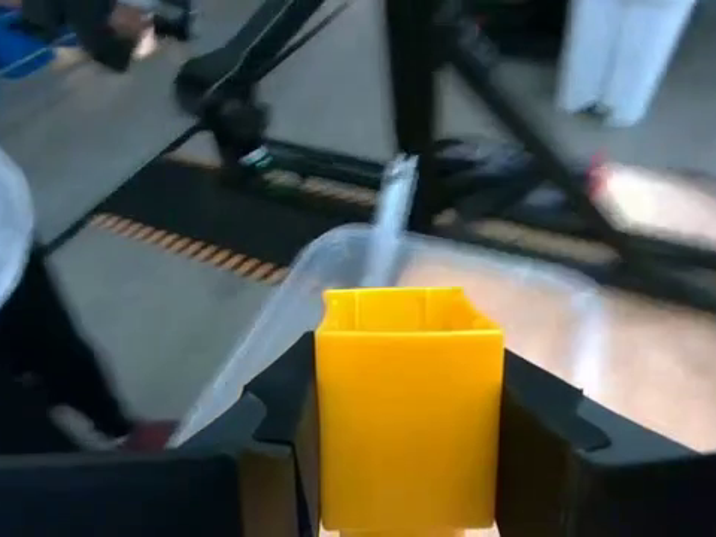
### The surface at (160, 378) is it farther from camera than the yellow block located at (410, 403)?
Yes.

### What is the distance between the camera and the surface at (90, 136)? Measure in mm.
2437

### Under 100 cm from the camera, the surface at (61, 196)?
No.

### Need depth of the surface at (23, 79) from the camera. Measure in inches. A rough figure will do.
103

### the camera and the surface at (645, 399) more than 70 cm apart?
No.

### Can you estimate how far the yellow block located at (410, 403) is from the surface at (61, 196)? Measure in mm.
2443

